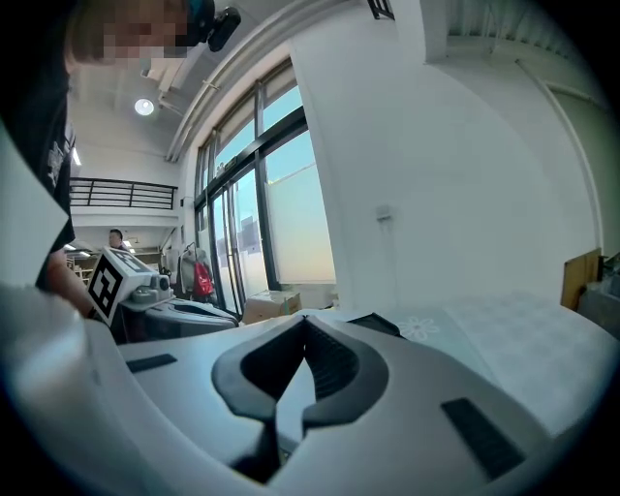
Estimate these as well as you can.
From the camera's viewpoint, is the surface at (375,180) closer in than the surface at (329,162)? Yes.
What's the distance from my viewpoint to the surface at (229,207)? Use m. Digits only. 2.17
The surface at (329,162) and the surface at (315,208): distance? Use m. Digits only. 0.51
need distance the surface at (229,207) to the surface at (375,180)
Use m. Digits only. 2.20
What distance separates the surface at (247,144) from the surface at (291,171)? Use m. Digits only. 1.15
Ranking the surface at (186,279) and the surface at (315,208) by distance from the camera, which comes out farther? surface at (186,279)
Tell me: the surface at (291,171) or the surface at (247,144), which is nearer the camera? surface at (291,171)
